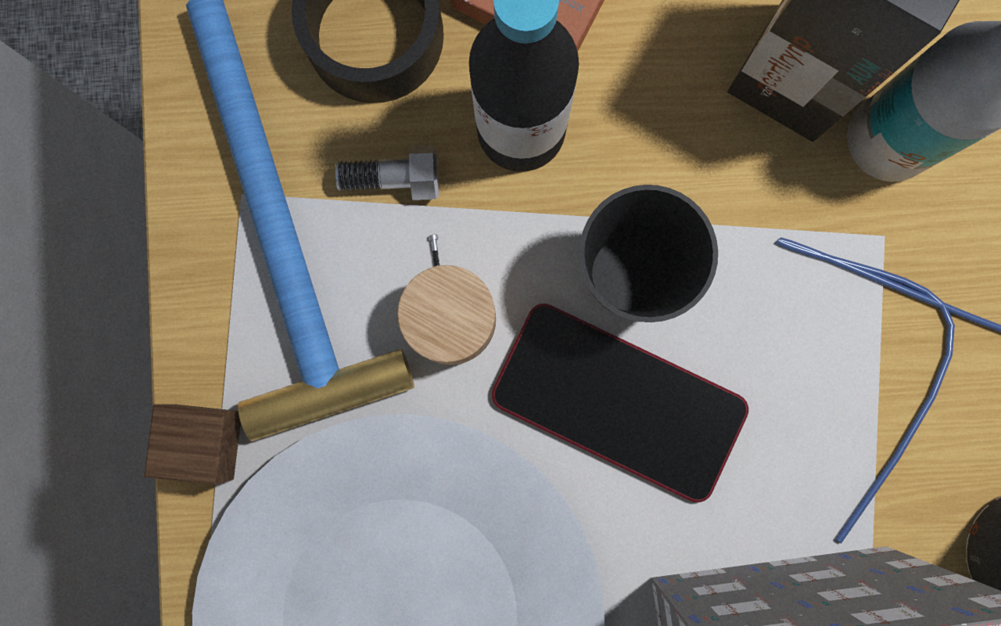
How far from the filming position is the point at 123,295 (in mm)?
1333

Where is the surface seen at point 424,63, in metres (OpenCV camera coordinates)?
(-0.049, -0.161, 0.689)

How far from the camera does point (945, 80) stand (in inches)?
22.20

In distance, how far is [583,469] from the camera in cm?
69.5

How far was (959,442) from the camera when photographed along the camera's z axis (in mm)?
696

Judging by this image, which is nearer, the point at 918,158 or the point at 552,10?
the point at 552,10

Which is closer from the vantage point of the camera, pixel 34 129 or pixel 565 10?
pixel 565 10

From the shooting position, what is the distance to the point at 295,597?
686 millimetres

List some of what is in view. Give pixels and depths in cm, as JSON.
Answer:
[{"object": "cube", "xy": [192, 444], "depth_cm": 65.4}]

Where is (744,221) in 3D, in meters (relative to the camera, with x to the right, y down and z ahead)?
(0.163, -0.061, 0.709)

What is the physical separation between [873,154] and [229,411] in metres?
0.442

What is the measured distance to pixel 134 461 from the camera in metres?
1.332

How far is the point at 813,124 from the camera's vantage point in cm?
68.4

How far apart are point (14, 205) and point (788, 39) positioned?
0.786 metres

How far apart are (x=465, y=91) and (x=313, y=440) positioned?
0.832ft

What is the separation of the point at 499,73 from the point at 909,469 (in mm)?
380

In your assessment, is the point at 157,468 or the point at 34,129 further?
the point at 34,129

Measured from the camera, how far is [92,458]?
47.32 inches
